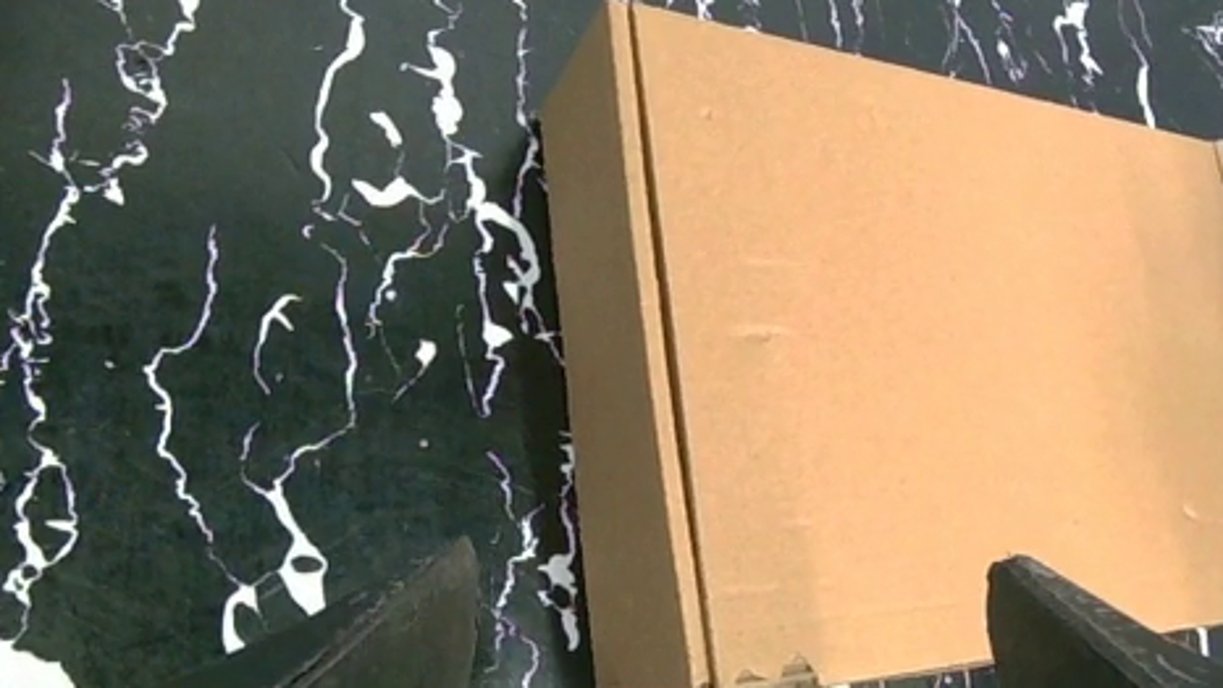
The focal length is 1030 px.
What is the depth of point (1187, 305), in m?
0.362
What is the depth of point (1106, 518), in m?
0.313
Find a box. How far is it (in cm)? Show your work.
Position in the image: (909, 326)
Opposite edges: (855, 58), (971, 664)
Span in the image = √((971 - 855)² + (664 - 58)²) = 617 px
Actual span ≈ 18.0 cm
Distance from the camera = focal length · actual span / span in the image = 1030 · 18.0 / 617 = 30.0 cm
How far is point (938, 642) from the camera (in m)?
0.269
